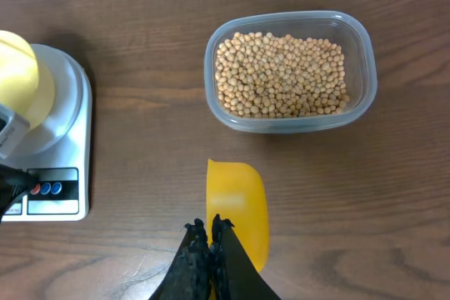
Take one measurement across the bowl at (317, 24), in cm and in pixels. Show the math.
Physical size ~ 16.1 cm
Edge pixels: (204, 78), (375, 66)
Apparent size = sqrt((375 - 204)**2 + (78 - 66)**2) = 171 px
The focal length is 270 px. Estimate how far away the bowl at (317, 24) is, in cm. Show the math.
Depth = focal length * physical size / apparent size = 270 * 16.1 / 171 = 25.4 cm
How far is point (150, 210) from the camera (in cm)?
32.2
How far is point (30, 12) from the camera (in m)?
0.391
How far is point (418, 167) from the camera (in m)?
0.300
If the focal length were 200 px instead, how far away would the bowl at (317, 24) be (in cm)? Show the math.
Depth = focal length * physical size / apparent size = 200 * 16.1 / 171 = 18.8 cm
